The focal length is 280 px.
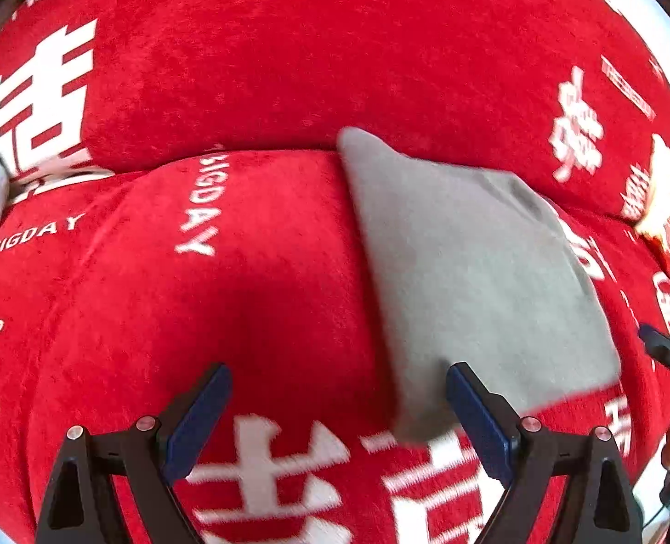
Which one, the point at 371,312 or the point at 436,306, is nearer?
the point at 436,306

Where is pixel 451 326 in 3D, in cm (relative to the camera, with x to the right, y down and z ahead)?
(6.4, 2.9, 14.5)

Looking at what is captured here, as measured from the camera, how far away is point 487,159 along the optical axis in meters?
0.307

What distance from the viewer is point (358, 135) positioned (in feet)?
0.842

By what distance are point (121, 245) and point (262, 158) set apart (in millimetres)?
177

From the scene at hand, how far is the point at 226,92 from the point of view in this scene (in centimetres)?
22.4

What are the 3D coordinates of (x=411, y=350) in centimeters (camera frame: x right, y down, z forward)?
(4.1, 4.2, 14.4)

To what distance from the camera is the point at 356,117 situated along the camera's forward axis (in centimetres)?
26.1

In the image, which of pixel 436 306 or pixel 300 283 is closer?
pixel 436 306

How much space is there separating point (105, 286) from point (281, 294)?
155 mm

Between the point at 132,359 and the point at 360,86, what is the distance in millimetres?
299

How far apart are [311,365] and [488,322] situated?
107 millimetres

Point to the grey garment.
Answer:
[469,266]

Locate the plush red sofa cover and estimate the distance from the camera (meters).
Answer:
(261,303), 0.182 meters

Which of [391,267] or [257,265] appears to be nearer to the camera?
[391,267]

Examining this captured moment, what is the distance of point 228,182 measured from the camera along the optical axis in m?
0.262

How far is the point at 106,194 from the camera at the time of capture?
266mm

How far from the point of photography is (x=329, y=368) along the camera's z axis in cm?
15.7

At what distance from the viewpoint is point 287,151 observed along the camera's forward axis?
0.991ft
